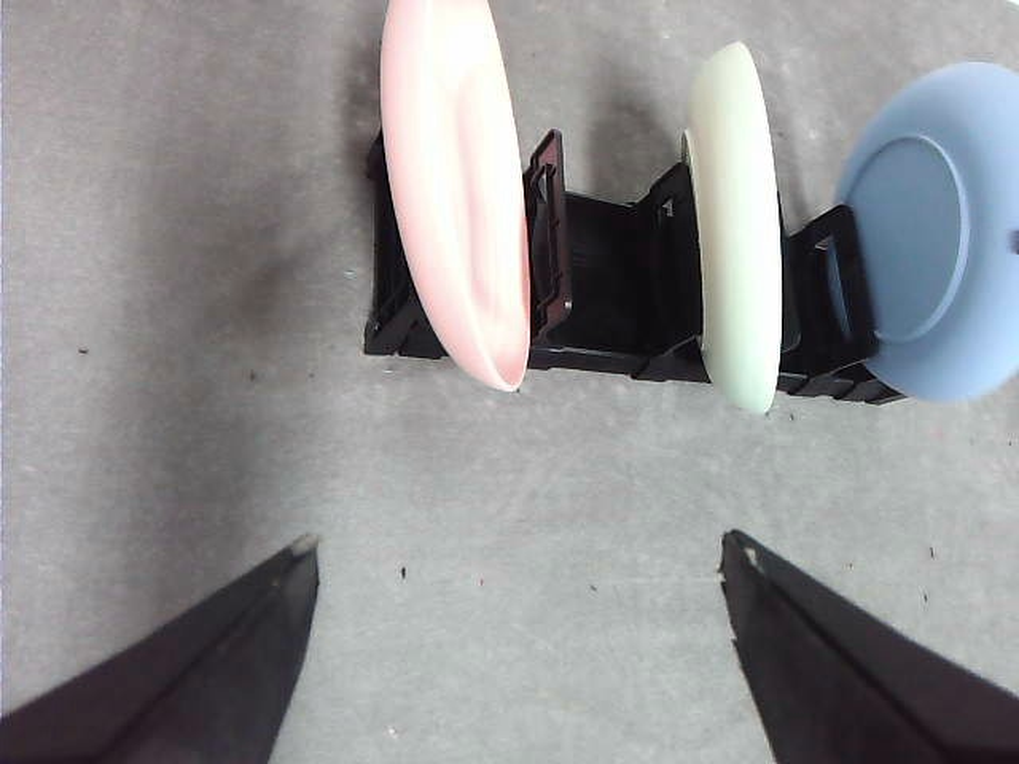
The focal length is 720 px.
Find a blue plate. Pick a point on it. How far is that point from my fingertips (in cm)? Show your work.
Where the fingertips would meet: pixel (527, 556), depth ≈ 12.3 cm
Blue plate: pixel (929, 183), depth ≈ 41.7 cm
Ahead = object depth − fingertip depth = 41.7 − 12.3 = 29.4 cm
Right of the fingertips ≈ 23.3 cm
Down from the fingertips ≈ -14.4 cm
Distance = √(ahead² + right² + down²) = √(29.4² + 23.3² + (-14.4)²) = 40.2 cm
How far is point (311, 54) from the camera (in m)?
0.424
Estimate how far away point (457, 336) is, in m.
0.275
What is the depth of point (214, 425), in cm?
34.5
